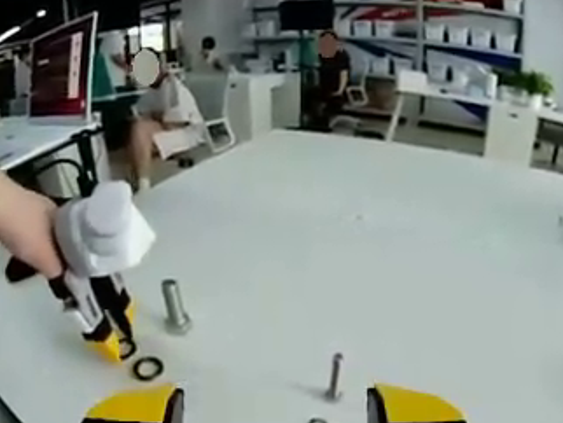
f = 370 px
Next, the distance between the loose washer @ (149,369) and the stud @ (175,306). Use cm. About 7.7 cm, straight-line.
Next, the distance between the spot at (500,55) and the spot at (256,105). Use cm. About 353.7 cm, straight-line.
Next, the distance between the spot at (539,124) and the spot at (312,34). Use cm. About 288.3 cm, straight-line.
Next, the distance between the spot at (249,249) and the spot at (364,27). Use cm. About 555.1 cm, straight-line.
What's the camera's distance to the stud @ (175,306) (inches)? The stud @ (175,306) sits about 15.3 in away.
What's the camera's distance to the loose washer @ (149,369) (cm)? Its depth is about 34.7 cm.
